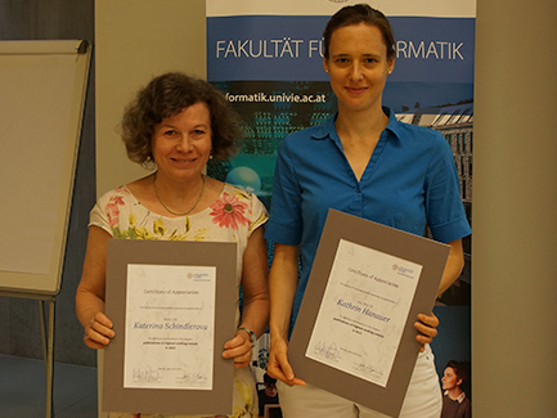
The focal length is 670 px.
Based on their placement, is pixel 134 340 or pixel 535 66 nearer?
pixel 134 340

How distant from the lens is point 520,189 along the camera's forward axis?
271cm

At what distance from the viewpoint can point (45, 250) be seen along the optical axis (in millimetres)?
2915

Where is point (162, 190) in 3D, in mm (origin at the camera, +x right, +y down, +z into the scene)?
(-310, -48, 1780)

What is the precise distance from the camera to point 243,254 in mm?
1772

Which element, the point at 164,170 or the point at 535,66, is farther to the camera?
the point at 535,66

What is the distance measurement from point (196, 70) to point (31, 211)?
3.28ft

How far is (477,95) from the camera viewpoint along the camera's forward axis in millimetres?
2699

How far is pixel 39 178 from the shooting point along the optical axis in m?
3.01

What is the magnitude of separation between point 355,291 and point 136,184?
25.5 inches

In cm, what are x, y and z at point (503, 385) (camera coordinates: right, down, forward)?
(90, 71, 277)

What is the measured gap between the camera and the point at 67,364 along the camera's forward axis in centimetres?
490

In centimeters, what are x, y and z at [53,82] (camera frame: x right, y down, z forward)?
(-105, -59, 307)

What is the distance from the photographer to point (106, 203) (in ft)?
5.73

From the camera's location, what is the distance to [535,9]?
8.73ft

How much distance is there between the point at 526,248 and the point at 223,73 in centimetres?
137

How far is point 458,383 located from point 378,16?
1444mm

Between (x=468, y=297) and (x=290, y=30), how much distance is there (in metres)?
1.18

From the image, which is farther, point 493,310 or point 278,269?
point 493,310

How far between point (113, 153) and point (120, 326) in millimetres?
1318

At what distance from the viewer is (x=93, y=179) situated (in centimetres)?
479
